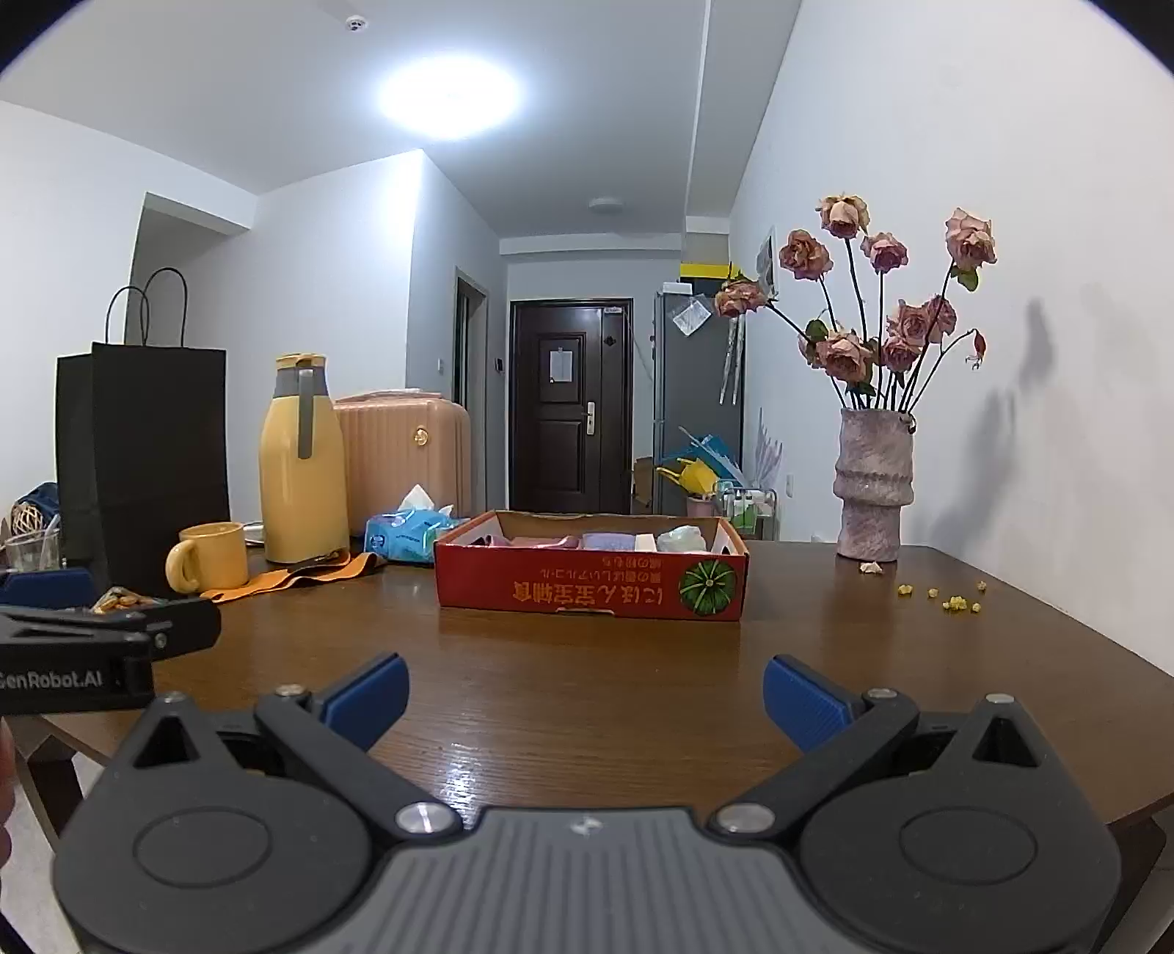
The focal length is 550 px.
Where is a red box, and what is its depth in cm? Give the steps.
Location: (475, 577)
Edges: (435, 556), (748, 570)
Size in pixels = √((748 - 435)² + (570 - 556)²) = 313 px
True size ≈ 32.4 cm
Distance from the camera = focal length × true size / size in pixels = 550 × 32.4 / 313 = 56.9 cm
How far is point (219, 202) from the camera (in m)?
2.524
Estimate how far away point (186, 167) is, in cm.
211.7
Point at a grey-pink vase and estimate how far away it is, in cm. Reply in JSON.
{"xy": [874, 468], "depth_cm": 75.0}
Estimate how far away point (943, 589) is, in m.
0.630
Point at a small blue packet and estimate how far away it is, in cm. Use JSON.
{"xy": [405, 534], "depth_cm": 74.2}
